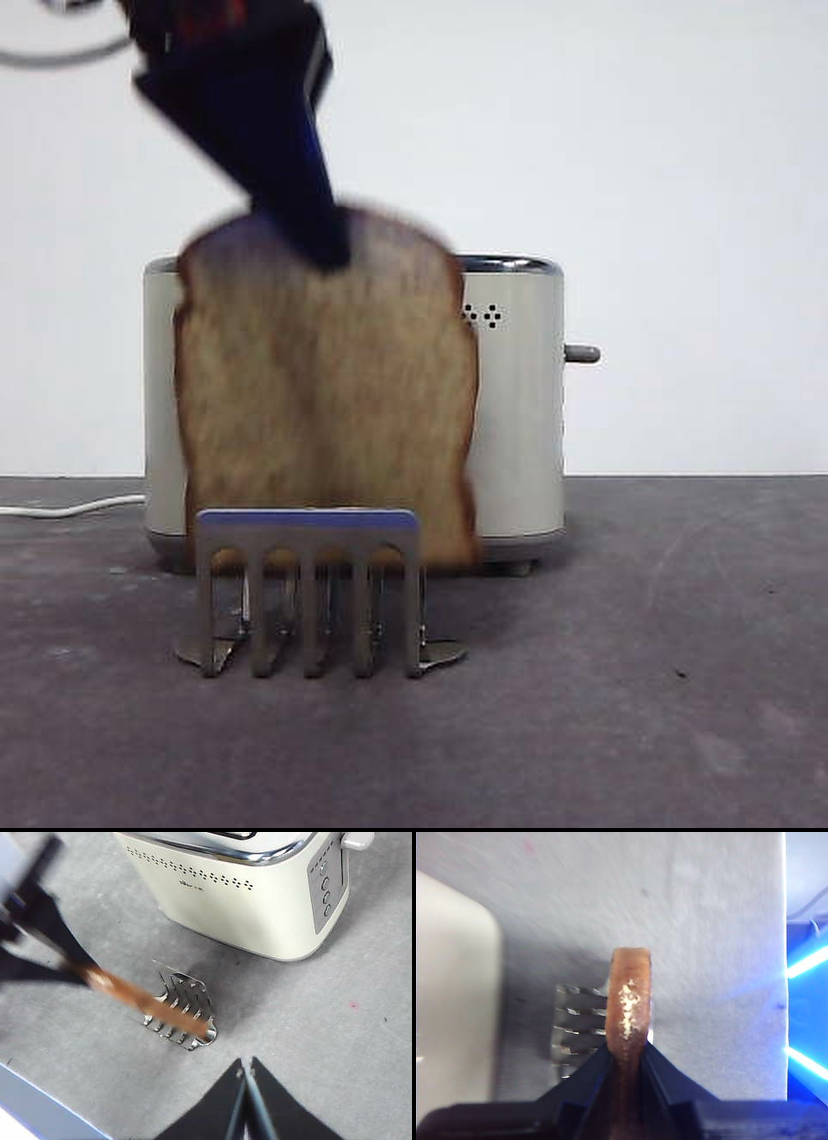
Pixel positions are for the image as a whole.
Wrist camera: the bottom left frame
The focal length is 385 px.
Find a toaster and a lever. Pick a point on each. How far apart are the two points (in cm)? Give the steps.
Toaster: at (240, 866), depth ≈ 34.6 cm
Lever: at (358, 835), depth ≈ 37.4 cm
Difference in the image plane ≈ 12.0 cm
Depth difference = 37.4 − 34.6 = 2.8 cm
Total distance = √(difference in the image plane² + depth difference²) = √(12.0² + 2.8²) = 12.3 cm
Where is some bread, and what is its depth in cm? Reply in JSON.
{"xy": [142, 999], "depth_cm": 35.0}
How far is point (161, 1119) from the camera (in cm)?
42.7
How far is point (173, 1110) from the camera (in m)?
0.43
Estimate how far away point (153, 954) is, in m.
0.54
